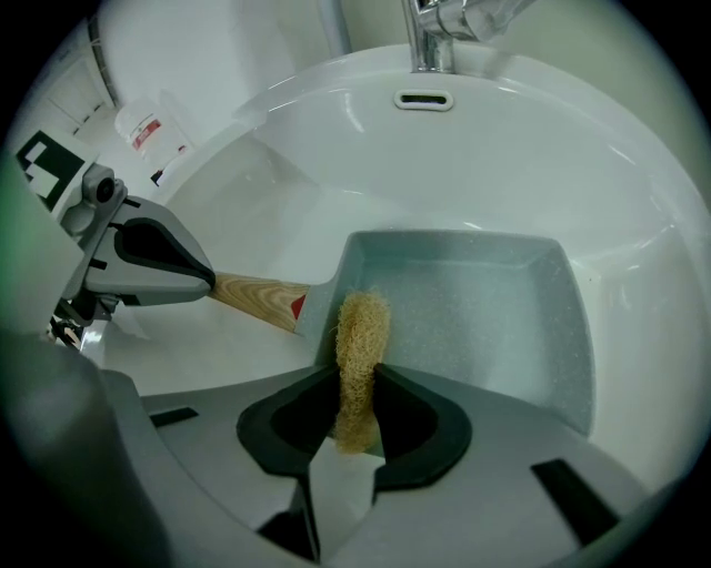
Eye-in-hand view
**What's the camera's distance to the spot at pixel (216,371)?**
16.0 cm.

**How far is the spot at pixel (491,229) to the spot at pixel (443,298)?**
10.1 cm.

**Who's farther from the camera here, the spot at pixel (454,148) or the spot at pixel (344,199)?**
The spot at pixel (344,199).

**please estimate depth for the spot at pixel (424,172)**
15.0 cm.

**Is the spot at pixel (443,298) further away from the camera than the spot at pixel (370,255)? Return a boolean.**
False

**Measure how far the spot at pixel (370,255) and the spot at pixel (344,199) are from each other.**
11.0 cm.

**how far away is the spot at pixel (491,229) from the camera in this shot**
14.7 cm.

